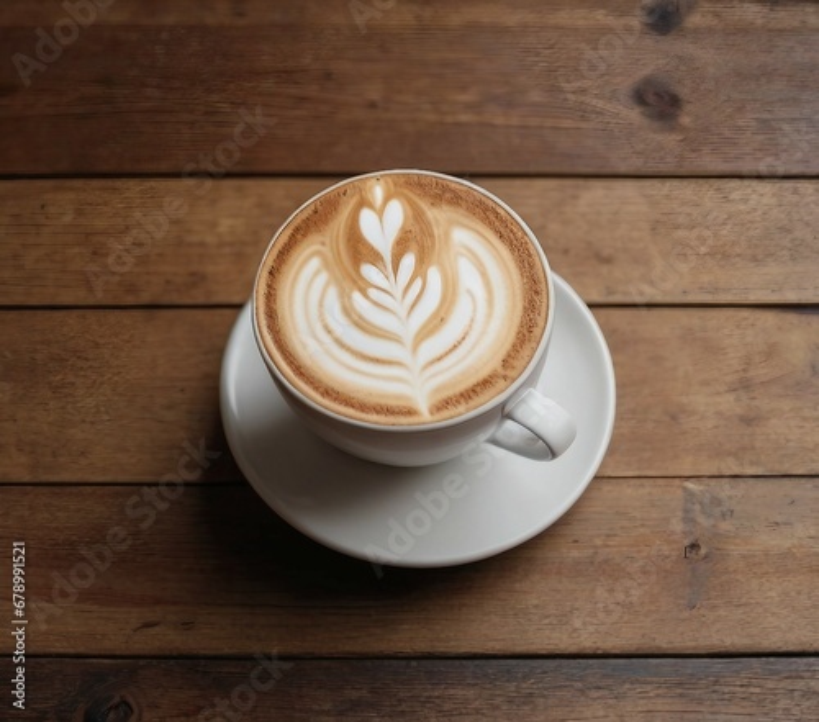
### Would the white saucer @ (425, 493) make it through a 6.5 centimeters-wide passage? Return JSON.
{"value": false}

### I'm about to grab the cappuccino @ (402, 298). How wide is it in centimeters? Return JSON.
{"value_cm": 10.4}

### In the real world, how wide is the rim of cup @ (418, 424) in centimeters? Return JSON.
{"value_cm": 10.2}

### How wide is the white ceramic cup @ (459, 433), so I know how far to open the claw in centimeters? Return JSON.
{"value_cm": 10.5}

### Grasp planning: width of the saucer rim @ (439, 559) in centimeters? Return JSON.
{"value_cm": 13.7}

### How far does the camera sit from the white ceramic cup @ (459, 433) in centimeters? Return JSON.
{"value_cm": 53.6}

